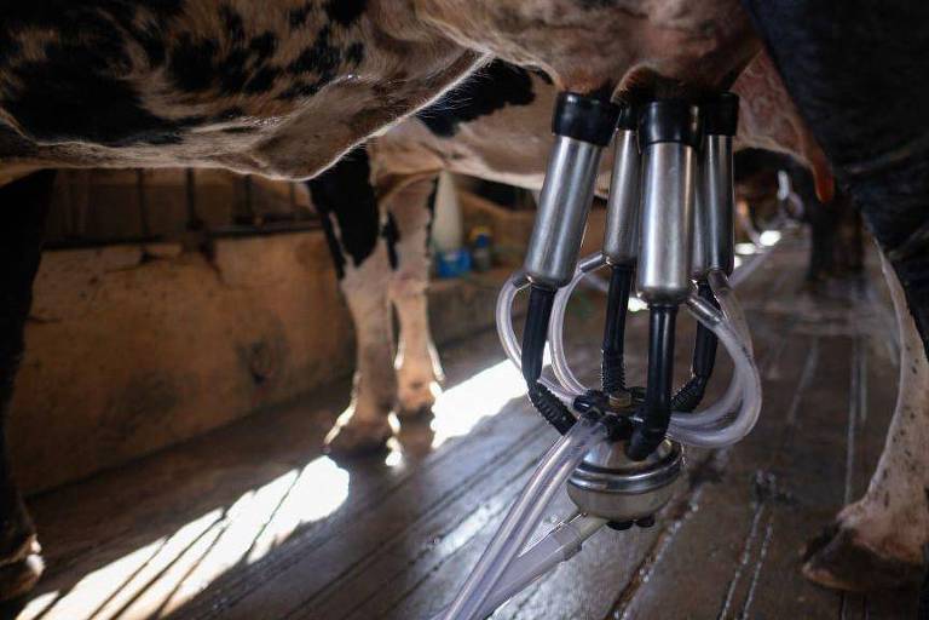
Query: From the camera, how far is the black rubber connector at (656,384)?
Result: 0.702 m
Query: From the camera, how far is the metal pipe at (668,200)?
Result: 0.689 m
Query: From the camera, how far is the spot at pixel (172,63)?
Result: 0.768 m
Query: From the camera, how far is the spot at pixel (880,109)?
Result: 0.620 m
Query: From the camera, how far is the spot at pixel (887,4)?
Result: 0.603 m
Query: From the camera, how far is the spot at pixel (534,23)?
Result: 0.709 m
